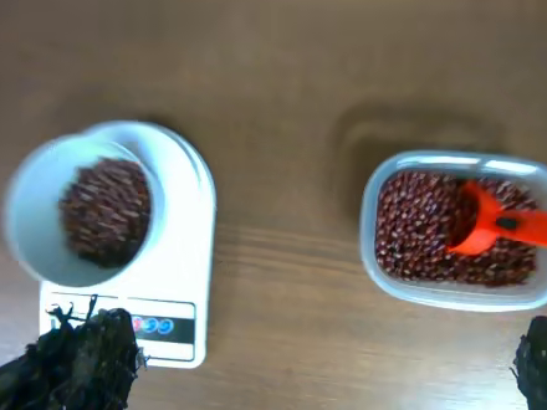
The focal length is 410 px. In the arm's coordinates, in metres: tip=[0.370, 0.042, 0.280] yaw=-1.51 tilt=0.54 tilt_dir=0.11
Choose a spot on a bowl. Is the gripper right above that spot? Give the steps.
Bowl: pixel (45, 175)
Going straight down, the gripper lands at: (344, 256)
Gap right in the picture: about -0.247 m
Gap up in the picture: about 0.067 m
Picture right, in the arm's axes = (cos(yaw), sin(yaw)) = (cos(-1.51), sin(-1.51)) = (0.061, -0.998)
Picture up, in the arm's axes = (-sin(yaw), cos(yaw)) = (0.998, 0.061)
Move = gap right * picture right + gap up * picture up = -0.247 * (0.061, -0.998) + 0.067 * (0.998, 0.061) = (0.052, 0.251) m
Goal = tip + move = (0.370, 0.042) + (0.052, 0.251) = (0.422, 0.293) m
Distance to move = sqrt(0.052^2 + 0.251^2) = 0.256 m
Lined up (within 0.02 m)? 0.256 >= 0.02, so no
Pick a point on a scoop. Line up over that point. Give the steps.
Scoop: pixel (542, 229)
Going straight down, the gripper lands at: (344, 256)
Gap right in the picture: about 0.129 m
Gap up in the picture: about 0.026 m
Picture right, in the arm's axes = (cos(yaw), sin(yaw)) = (cos(-1.51), sin(-1.51)) = (0.061, -0.998)
Picture up, in the arm's axes = (-sin(yaw), cos(yaw)) = (0.998, 0.061)
Move = gap right * picture right + gap up * picture up = 0.129 * (0.061, -0.998) + 0.026 * (0.998, 0.061) = (0.034, -0.127) m
Goal = tip + move = (0.370, 0.042) + (0.034, -0.127) = (0.404, -0.085) m
Distance to move = sqrt(0.034^2 + (-0.127)^2) = 0.131 m
Lined up before the move (within 0.02 m)? 0.131 >= 0.02, so no
